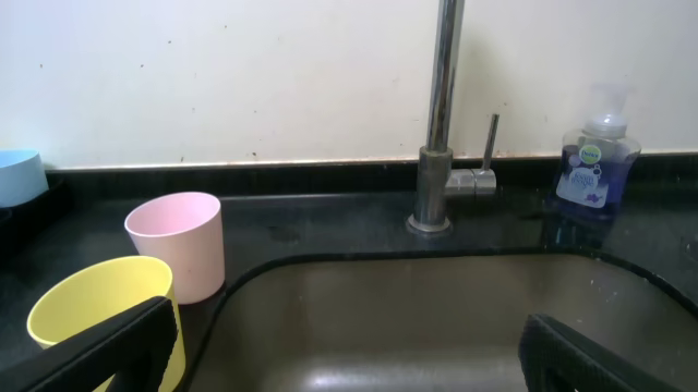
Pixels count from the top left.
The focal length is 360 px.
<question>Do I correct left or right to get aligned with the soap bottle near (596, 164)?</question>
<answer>Right</answer>
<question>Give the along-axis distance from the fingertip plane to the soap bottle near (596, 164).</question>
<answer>~12.3 inches</answer>
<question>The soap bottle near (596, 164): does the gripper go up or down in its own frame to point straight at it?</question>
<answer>Down</answer>
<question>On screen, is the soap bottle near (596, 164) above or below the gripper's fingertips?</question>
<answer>Above</answer>
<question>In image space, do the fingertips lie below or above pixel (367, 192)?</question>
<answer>Below</answer>
